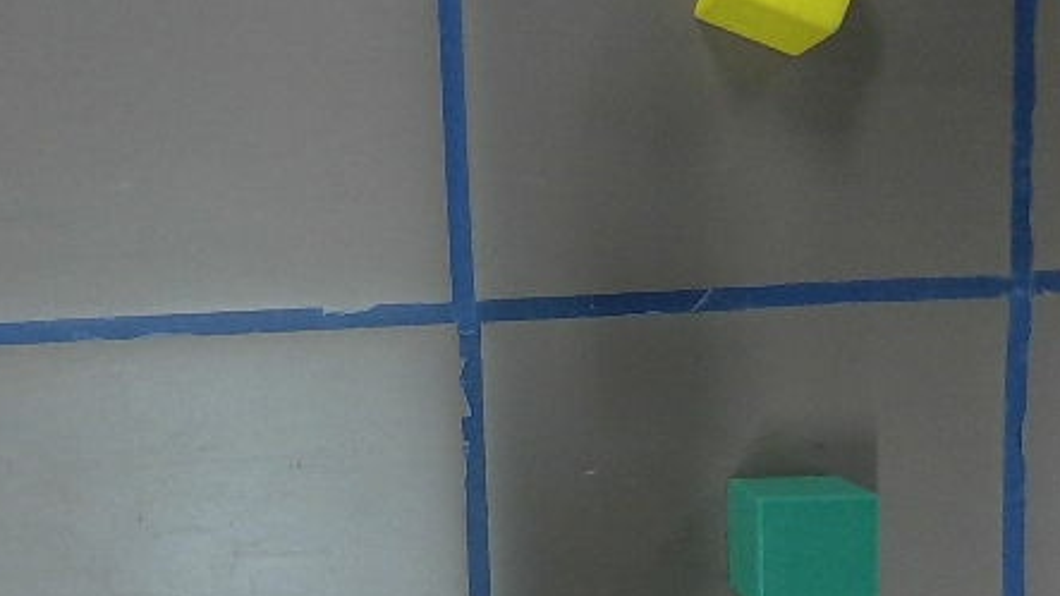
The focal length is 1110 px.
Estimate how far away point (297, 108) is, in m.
0.478
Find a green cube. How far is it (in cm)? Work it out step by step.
Position in the image: (800, 530)
Opposite edges: (731, 548), (877, 544)
Size in the image = √((877 − 731)² + (548 − 544)²) = 146 px
Physical size ≈ 5.9 cm
Depth = focal length × physical size ÷ size in the image = 1110 × 5.9 ÷ 146 = 44.9 cm
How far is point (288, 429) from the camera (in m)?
0.494
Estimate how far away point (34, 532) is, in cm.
50.1
